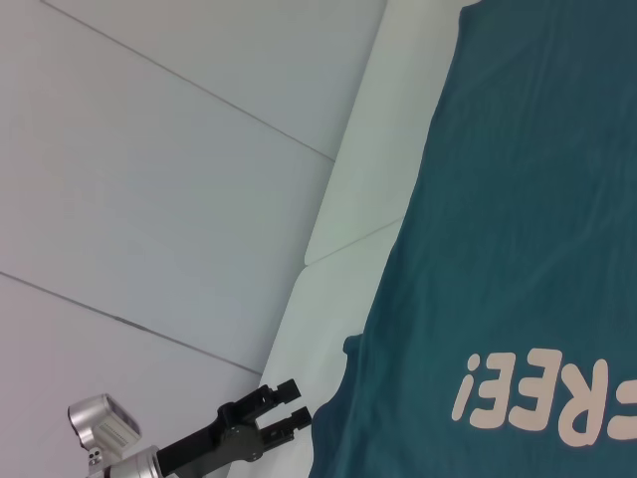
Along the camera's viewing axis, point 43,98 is 0.84 m out.
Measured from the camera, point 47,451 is 0.78 m away.
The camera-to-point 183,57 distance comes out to 0.94 m.
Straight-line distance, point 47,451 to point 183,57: 0.59 m.
